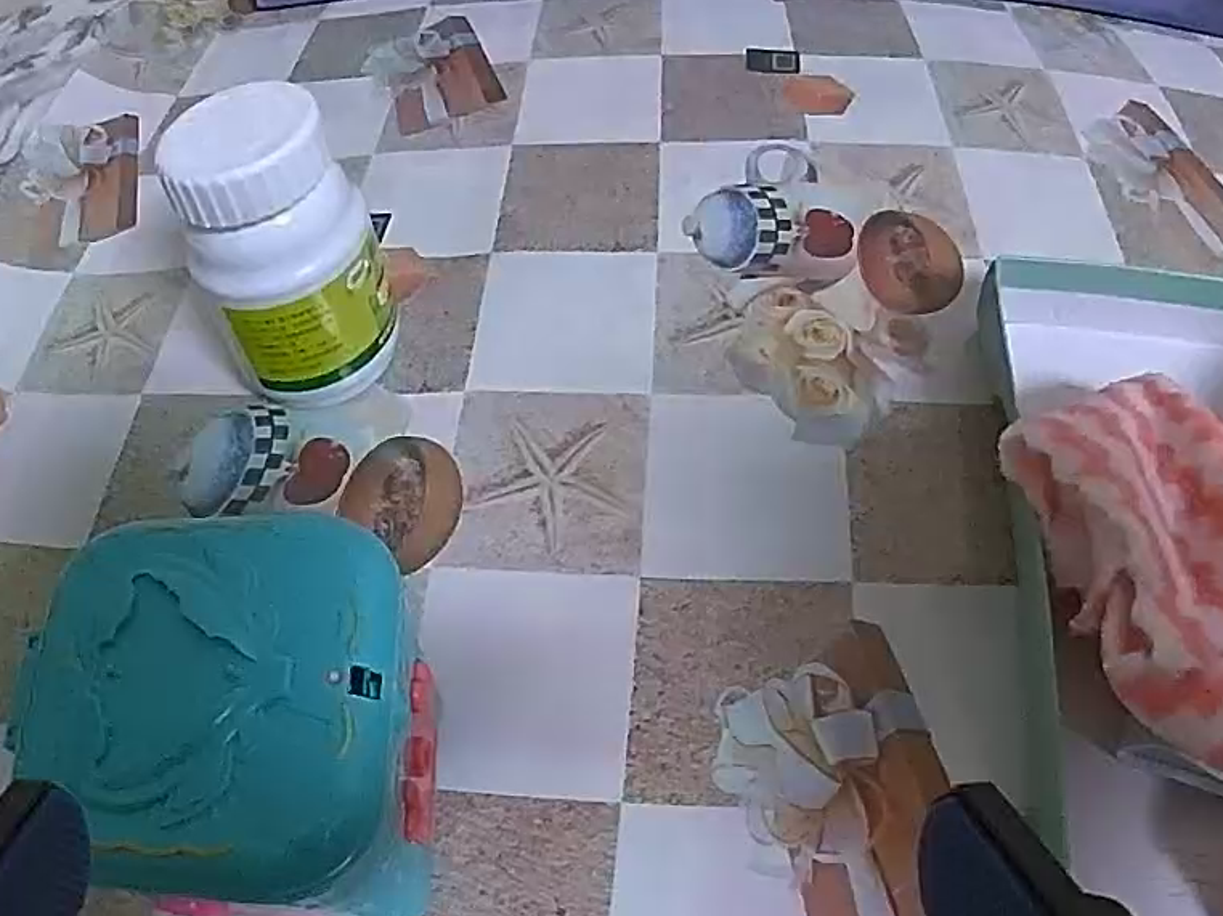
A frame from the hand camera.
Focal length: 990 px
Q1. With image rows numbered from the top starting at zero, is the row number of the white pill bottle at [281, 243] smaller than that of the teal plastic toy?
A1. yes

Q2. If the camera panned right, would the teal plastic toy's distance from the centre of the view grow?
A2. yes

Q3. With +z pointing forward from the camera, does the white pill bottle at [281, 243] have the lesser z coordinate compared with the teal plastic toy?
A3. no

Q4. If the teal plastic toy swapped spots with whatever lies at the centre of the frame, would the centre item head left or right?
A4. left

